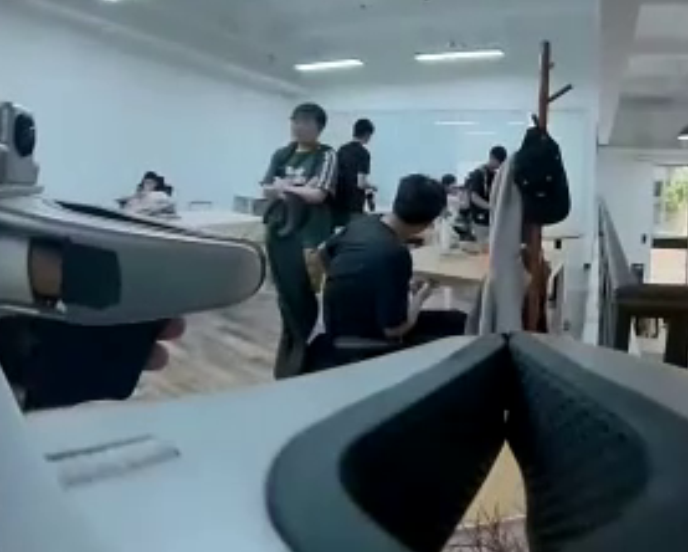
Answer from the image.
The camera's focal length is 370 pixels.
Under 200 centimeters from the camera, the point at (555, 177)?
yes
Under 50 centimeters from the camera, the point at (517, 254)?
no
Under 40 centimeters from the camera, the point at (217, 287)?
yes
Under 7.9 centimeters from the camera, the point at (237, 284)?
no
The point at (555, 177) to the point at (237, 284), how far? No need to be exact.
~39 inches
